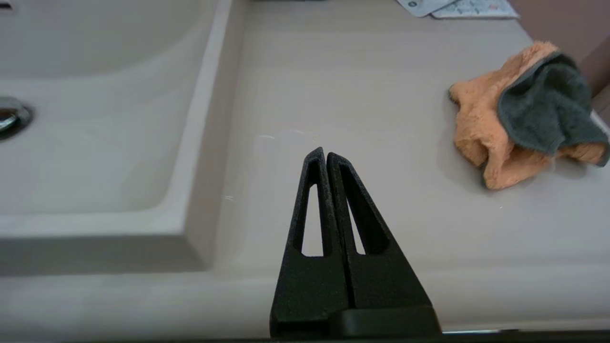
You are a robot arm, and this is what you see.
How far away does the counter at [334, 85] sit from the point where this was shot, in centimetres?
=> 33.0 centimetres
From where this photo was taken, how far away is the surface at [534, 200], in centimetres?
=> 25.4 centimetres
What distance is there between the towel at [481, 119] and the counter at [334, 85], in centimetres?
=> 14.7 centimetres
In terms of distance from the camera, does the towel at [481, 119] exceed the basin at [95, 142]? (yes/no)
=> no
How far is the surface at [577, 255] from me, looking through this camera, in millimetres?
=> 227 millimetres
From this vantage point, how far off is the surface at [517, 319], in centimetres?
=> 20.7 centimetres
